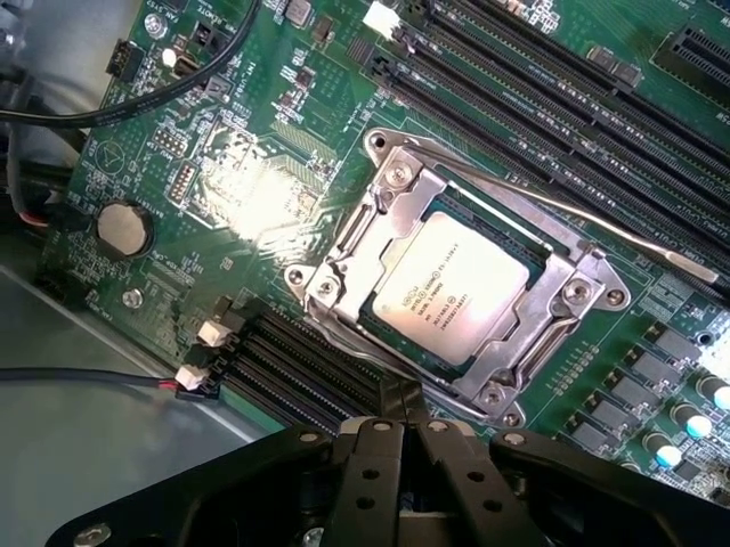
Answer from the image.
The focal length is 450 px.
Can you tell how far the point at (654, 499) is from the camera? Use mm. A rough figure will do. Estimated at 79 millimetres.
how far away is the point at (212, 349) from the camera in this shot
Use mm. A rough figure will do. 161 millimetres.
please estimate depth for the point at (573, 203)
Use mm. A rough figure will do. Maybe 139 millimetres.
Would the point at (324, 260) be more than 200 millimetres from the camera in this shot? no
I'm trying to tell which is farther from the camera, the point at (123, 237) or the point at (530, 185). The farther one is the point at (123, 237).
Estimate the real-world distance between the point at (212, 349) and the point at (324, 260). Use mm. A rough figure will do. Estimated: 52 millimetres.
Estimate how far the point at (123, 237) lies from the point at (530, 185) in the physical scene. Use mm. A rough figure will do. It comes to 147 millimetres.
